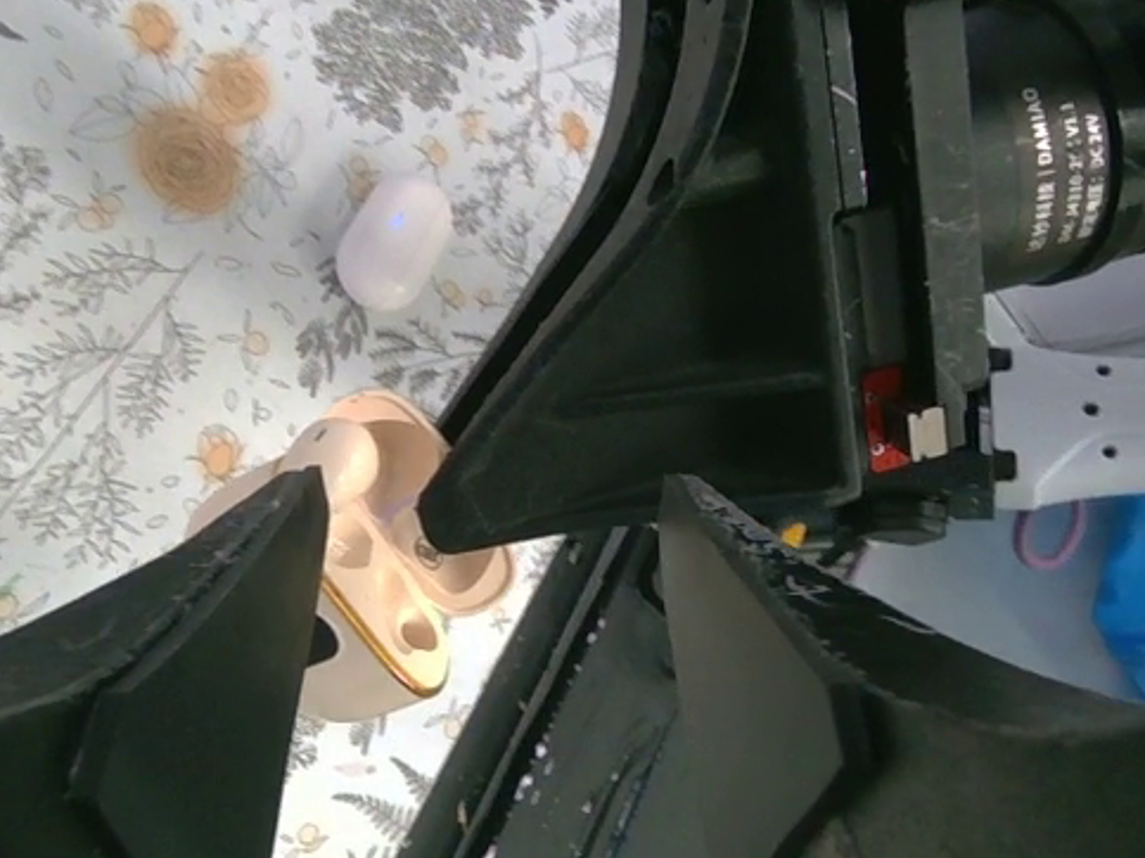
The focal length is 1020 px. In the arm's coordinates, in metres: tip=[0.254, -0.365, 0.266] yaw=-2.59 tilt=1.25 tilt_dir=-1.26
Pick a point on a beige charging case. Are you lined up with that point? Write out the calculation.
Beige charging case: at (397, 584)
Where the gripper would land if lowered straight down: (59, 600)
Error right in the image ≈ 0.009 m
Error up in the image ≈ -0.009 m
Image right, in the arm's axes = (cos(yaw), sin(yaw)) = (cos(-2.59), sin(-2.59)) = (-0.852, -0.524)
Image up, in the arm's axes = (-sin(yaw), cos(yaw)) = (0.524, -0.852)
Move = error right · image right + error up · image up = 0.009 · (-0.852, -0.524) + (-0.009) · (0.524, -0.852) = (-0.012, 0.003) m
Target = tip + move = (0.254, -0.365) + (-0.012, 0.003) = (0.242, -0.362) m
Length of the move = √((-0.012)² + 0.003²) = 0.012 m
Lined up (within 0.02 m)? 0.012 < 0.02, so yes
